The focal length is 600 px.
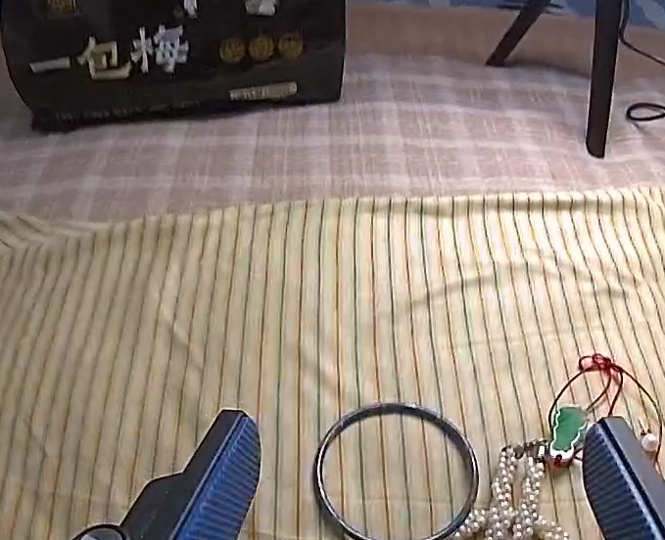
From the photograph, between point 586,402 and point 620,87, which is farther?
point 620,87

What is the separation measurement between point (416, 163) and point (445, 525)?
0.23 meters

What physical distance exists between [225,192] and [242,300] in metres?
0.08

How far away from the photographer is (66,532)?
0.23 metres

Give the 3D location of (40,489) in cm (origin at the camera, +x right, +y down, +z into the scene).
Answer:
(-13.4, 9.6, 23.6)

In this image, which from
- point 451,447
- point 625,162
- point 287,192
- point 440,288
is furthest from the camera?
point 625,162

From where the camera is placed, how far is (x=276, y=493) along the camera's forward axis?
24.1 centimetres

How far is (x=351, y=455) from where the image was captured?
0.26 m

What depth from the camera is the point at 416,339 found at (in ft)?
0.96

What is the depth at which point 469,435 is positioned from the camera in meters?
0.26

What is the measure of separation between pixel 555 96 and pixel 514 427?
293 millimetres

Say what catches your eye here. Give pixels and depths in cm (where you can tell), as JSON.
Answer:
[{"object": "red cord", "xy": [569, 428]}, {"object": "black tripod", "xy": [609, 34], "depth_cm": 36.6}, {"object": "black printed bag", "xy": [179, 8], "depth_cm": 36.1}, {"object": "dark bangle", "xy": [397, 476]}]

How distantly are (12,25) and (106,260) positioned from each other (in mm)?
182

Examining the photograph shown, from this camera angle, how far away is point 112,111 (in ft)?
1.29

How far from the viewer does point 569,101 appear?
1.438ft

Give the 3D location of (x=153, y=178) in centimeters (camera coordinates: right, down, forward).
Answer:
(-11.3, -5.6, 36.3)

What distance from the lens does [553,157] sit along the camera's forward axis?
0.39 m

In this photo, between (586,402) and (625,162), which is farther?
(625,162)
